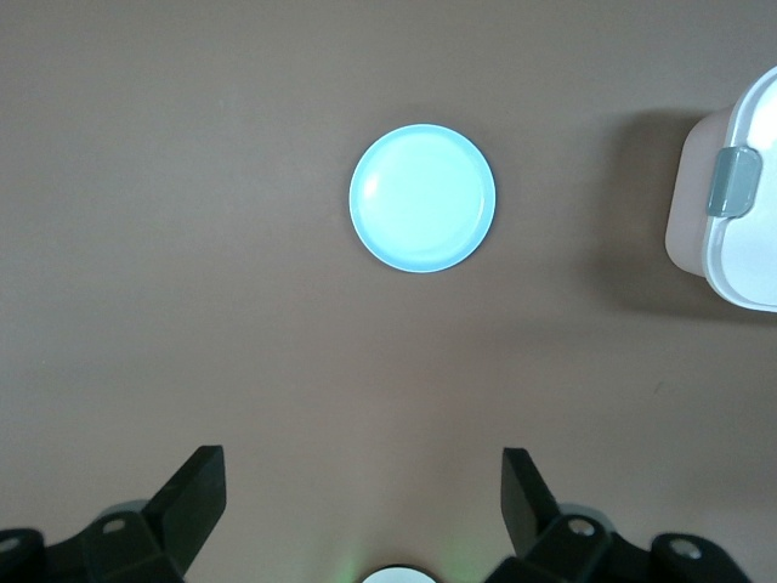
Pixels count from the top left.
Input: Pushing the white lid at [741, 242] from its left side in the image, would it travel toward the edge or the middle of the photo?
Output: The edge.
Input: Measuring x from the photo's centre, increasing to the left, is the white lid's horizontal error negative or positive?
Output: Negative.
